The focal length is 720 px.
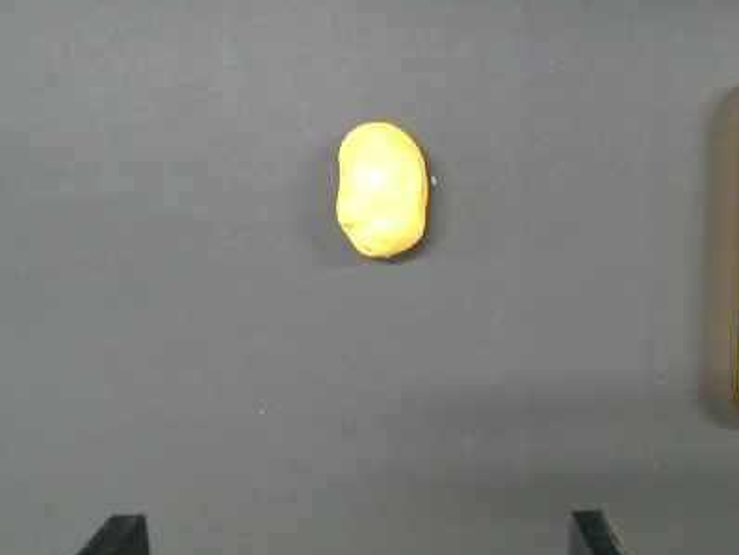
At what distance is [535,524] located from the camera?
1.824 ft

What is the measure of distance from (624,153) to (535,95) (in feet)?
0.260

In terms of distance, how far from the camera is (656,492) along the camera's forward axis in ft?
1.802

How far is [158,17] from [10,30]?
0.359ft

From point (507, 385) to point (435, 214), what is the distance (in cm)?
14.2

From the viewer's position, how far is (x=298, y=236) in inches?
21.42

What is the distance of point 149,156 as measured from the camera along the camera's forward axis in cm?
54.3

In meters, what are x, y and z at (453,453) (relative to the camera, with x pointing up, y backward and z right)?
(-0.137, -0.554, 0.066)

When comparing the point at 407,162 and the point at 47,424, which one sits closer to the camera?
the point at 407,162

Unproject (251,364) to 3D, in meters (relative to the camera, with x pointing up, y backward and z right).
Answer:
(-0.067, -0.554, -0.089)

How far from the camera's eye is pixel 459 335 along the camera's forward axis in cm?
54.5

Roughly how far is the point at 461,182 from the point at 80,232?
0.944 ft

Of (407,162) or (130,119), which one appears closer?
(407,162)

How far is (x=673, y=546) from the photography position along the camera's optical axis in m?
0.553

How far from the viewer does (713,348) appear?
1.760ft

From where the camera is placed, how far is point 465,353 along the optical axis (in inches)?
21.51

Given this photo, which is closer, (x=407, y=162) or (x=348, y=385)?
(x=407, y=162)

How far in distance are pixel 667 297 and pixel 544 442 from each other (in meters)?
0.145

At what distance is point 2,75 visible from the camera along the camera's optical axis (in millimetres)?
542

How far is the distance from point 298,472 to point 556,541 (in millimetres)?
210

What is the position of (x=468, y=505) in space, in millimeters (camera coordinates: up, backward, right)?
(-179, -557, 78)
